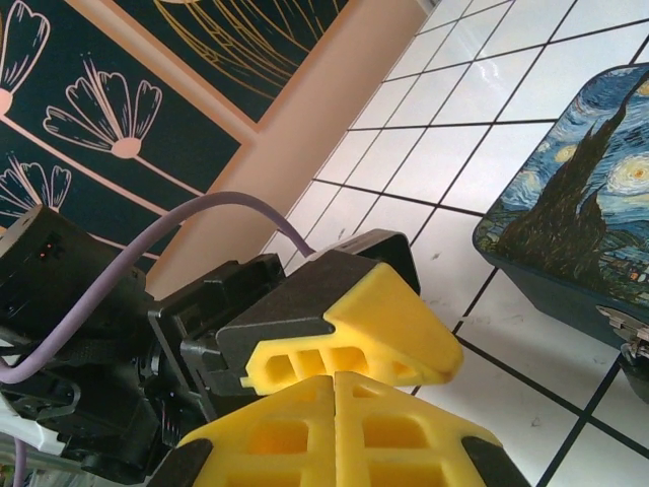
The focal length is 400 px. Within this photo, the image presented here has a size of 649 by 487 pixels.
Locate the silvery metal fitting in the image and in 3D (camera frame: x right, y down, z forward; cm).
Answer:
[632,330], at (12.4, 3.3, 16.0)

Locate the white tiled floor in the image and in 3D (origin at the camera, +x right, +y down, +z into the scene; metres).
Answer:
(507,91), at (0.187, -0.159, 0.406)

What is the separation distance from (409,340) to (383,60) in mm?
724

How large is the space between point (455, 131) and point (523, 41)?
12.3 centimetres

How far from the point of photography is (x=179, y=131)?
63.0 cm

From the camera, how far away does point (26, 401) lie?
0.719 ft

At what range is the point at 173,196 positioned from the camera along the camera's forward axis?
64.8 centimetres

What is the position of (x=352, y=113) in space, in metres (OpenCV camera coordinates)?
(0.052, -0.246, 0.730)

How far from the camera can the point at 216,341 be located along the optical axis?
0.426 feet

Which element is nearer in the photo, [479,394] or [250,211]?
[479,394]

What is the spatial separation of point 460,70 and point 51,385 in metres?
0.520

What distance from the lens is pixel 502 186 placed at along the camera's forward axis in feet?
1.114

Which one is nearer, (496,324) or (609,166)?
(609,166)

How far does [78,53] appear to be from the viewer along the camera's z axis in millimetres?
556

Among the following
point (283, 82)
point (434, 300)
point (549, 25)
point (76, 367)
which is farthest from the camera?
point (283, 82)

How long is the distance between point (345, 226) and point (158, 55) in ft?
1.283

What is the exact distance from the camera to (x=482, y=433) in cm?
6.4

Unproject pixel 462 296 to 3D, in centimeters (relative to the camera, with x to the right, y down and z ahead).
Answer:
(10.7, 3.8, 30.7)

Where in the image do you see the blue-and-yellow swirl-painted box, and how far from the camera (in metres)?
[568, 203], 0.191 metres

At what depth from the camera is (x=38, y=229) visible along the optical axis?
166 millimetres
